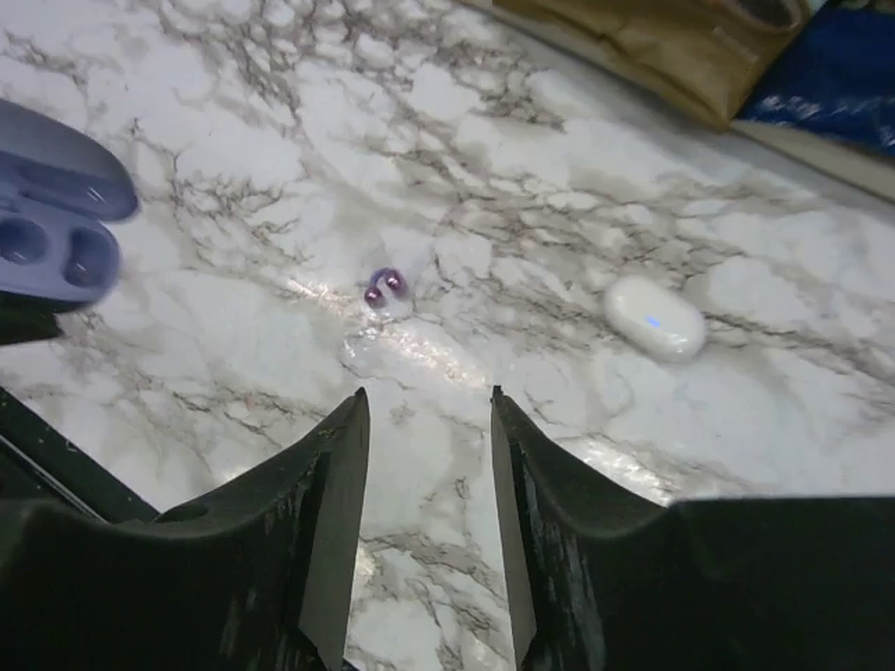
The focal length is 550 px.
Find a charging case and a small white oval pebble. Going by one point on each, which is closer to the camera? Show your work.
Charging case: at (63, 182), depth ≈ 14.3 cm
Small white oval pebble: at (648, 313), depth ≈ 33.9 cm
Depths: 14.3 < 33.9
Answer: charging case
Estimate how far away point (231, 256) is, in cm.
40.1
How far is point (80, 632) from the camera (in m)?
0.040
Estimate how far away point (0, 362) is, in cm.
39.7
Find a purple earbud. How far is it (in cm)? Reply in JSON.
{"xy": [374, 297], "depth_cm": 37.5}
